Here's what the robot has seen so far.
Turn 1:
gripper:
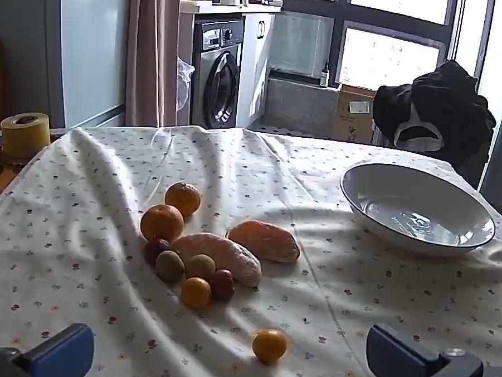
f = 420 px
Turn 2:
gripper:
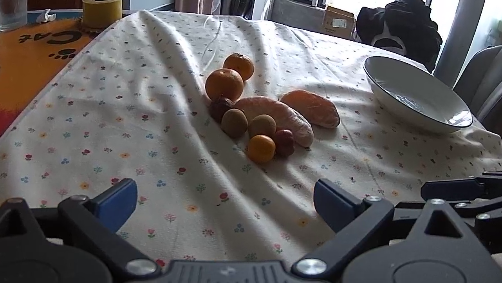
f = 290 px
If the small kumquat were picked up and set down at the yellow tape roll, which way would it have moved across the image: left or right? left
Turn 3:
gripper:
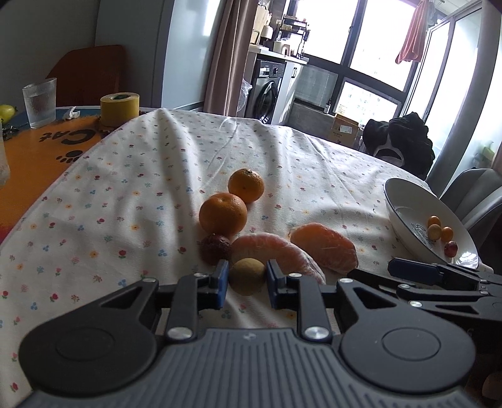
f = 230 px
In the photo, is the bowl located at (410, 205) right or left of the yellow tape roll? right
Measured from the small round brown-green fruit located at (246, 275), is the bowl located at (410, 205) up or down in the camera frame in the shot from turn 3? up
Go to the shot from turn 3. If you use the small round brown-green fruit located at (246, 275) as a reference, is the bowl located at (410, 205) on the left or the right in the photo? right
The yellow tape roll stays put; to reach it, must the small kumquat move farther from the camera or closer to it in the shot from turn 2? farther
